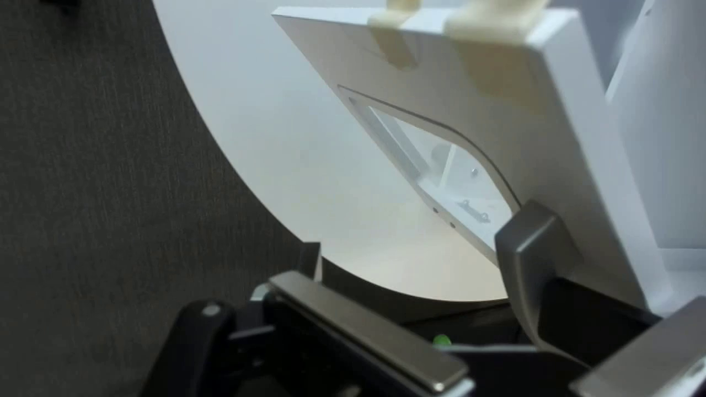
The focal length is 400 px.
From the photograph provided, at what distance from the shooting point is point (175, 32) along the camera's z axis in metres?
0.359

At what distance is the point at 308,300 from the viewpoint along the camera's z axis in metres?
0.105

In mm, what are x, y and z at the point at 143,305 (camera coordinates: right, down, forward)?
(-696, 346, 1336)

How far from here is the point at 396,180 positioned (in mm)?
492

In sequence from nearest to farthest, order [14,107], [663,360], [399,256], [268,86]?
[663,360], [268,86], [399,256], [14,107]

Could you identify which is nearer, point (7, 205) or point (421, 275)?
point (421, 275)

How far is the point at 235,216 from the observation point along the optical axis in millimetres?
1295

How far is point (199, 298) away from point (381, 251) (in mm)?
1068

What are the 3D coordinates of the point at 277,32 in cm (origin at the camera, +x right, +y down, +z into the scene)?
(-7.3, -15.9, 38.3)

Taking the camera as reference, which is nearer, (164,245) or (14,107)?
(14,107)

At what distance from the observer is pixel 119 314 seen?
1.319 metres

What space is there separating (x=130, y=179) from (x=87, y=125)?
17.4 cm

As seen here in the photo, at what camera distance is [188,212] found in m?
1.241

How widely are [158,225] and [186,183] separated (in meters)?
0.165

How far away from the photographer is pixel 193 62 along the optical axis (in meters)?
0.374

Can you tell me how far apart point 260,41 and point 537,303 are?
1.115ft

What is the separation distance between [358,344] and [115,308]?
1.482 m

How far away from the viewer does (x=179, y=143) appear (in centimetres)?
113.8

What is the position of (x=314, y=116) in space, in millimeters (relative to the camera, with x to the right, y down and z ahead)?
(-43, -90, 429)

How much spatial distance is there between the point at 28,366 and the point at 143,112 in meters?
0.931

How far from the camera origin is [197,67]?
1.236 ft

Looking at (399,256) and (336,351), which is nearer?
(336,351)

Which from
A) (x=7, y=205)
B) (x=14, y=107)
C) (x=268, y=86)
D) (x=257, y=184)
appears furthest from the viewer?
(x=7, y=205)
